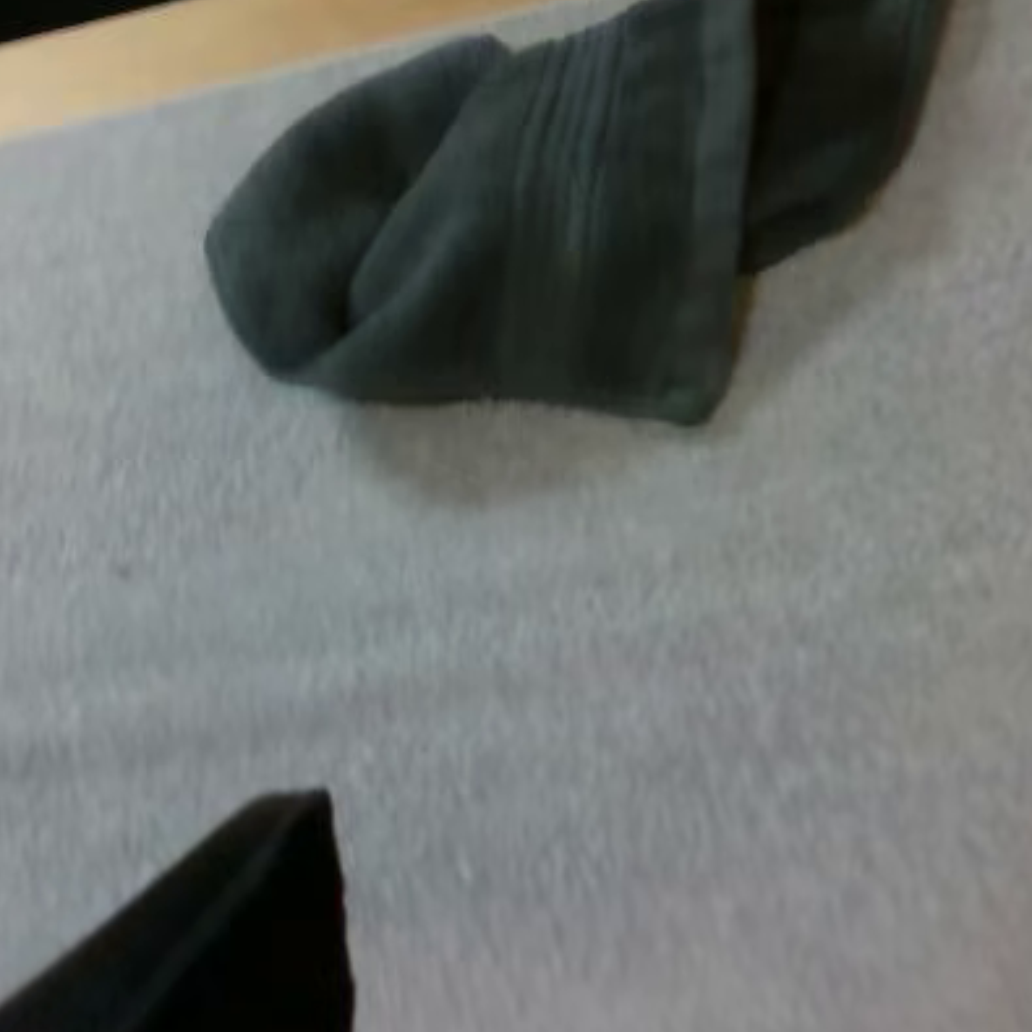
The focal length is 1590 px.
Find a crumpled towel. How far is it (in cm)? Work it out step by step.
Location: (573, 189)
Opposite edges: (261, 367), (928, 80)
Size in pixels = √((928 − 261)² + (367 − 80)²) = 726 px
Physical size ≈ 24.6 cm
Depth = focal length × physical size / size in pixels = 1590 × 24.6 / 726 = 53.9 cm
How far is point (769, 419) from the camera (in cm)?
50.5
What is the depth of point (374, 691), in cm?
48.5
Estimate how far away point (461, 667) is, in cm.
48.3
